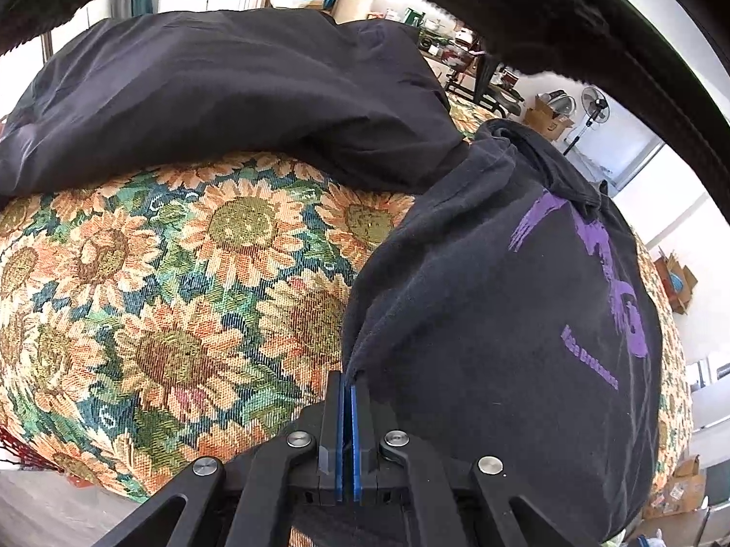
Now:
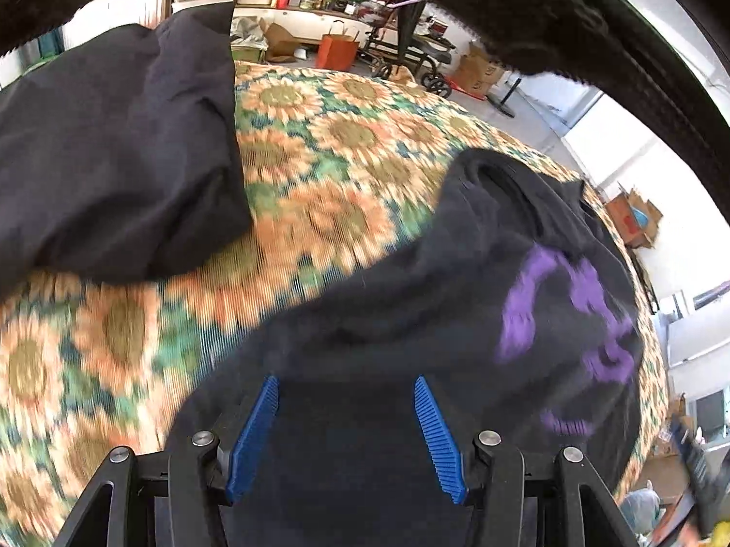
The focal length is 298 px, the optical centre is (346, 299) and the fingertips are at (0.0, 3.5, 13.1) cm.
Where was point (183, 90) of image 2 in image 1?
[407, 80]
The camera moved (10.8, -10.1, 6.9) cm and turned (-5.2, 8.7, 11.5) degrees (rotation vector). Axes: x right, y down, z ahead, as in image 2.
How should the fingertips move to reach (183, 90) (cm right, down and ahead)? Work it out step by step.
Match in image 1: (407, 80)
Lens distortion: too large to triangulate
Depth by eye: about 17.0 cm
Right of the camera: about -13.3 cm
Down from the camera: about -17.0 cm
From the fingertips = (right, down, depth) - fingertips = (-13.3, -17.0, 17.0) - (0.0, 3.5, 13.1) = (-13.3, -20.5, 3.9) cm
Between the fingers? no
